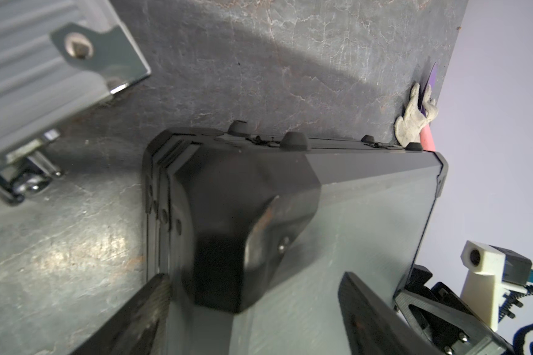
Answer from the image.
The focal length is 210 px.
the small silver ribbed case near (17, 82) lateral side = left
